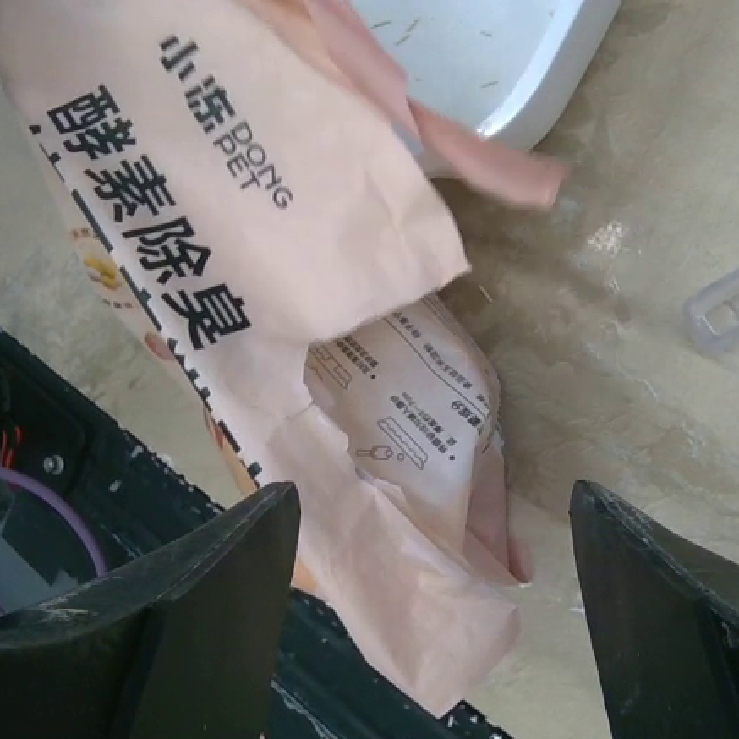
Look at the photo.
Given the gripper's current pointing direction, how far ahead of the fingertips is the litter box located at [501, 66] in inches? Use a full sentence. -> Projected onto the approach axis, the distance from the fingertips to the litter box comes to 10.3 inches.
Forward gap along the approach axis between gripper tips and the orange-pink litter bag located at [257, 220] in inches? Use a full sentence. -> Looking down the gripper's axis, the fingertips are behind the orange-pink litter bag by 4.6 inches.
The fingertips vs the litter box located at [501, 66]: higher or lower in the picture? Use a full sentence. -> In the picture, the fingertips appear lower than the litter box located at [501, 66].
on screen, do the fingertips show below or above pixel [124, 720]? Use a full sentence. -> The fingertips appear above pixel [124, 720] in the picture.
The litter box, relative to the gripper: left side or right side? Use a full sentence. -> Aligning the TCP with the litter box requires a shift to the right.
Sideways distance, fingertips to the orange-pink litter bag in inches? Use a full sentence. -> For the fingers to line up with the orange-pink litter bag, the hand should shift 2.4 inches left.
